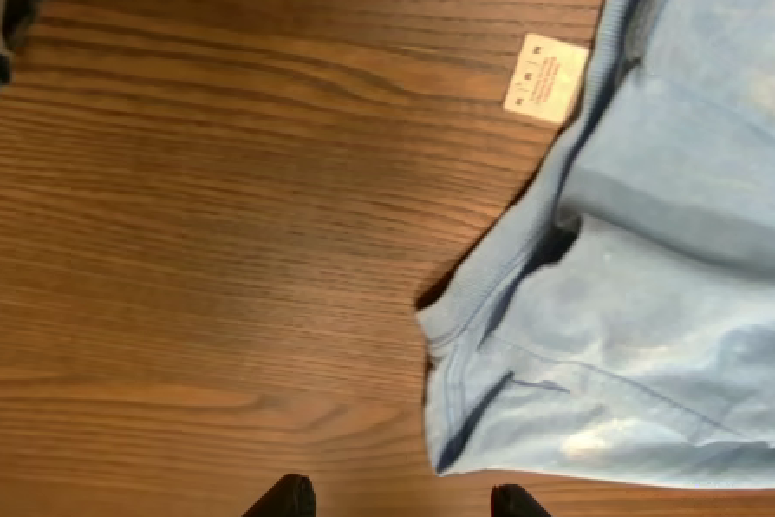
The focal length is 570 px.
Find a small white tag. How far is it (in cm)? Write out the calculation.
Pixel: (548, 77)
Opposite edges: (515, 70), (580, 88)
Size in the image = sqrt((580 - 515)^2 + (88 - 70)^2) = 67 px
True size ≈ 2.4 cm
Depth = focal length * true size / size in the image = 570 * 2.4 / 67 = 20.4 cm
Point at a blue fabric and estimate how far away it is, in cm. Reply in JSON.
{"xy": [690, 323], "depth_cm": 25.0}
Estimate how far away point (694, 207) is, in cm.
22.2
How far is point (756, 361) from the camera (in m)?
0.263
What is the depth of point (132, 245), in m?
0.232
